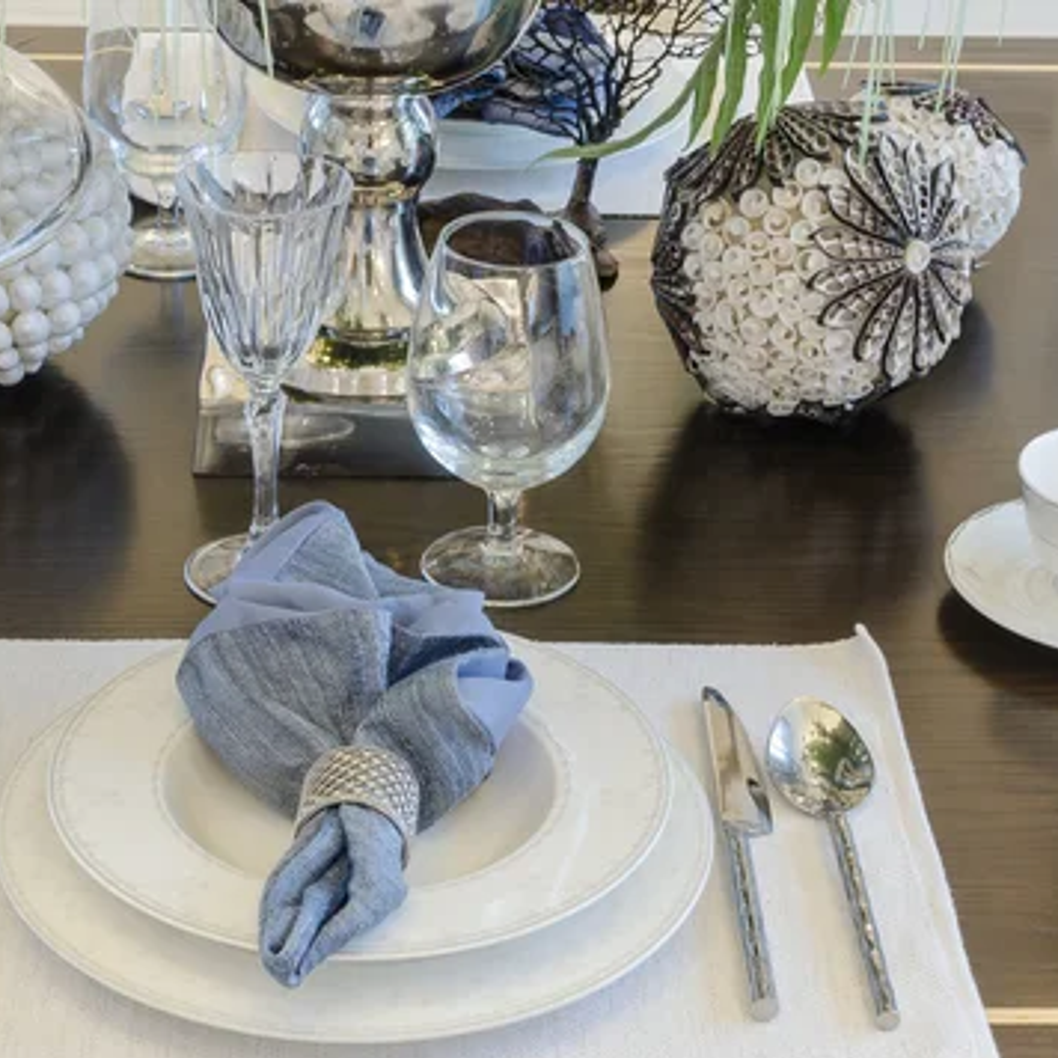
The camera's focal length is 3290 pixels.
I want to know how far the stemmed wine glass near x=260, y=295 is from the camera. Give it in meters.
1.459 meters
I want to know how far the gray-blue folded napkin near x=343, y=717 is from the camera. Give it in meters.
1.332 meters
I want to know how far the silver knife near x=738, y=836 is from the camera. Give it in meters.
1.326 meters
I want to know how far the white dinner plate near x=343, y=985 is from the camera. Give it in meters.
1.226 meters
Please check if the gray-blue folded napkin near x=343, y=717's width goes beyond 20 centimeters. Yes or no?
No
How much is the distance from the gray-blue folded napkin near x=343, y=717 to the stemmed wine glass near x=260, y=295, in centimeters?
22.5 centimeters
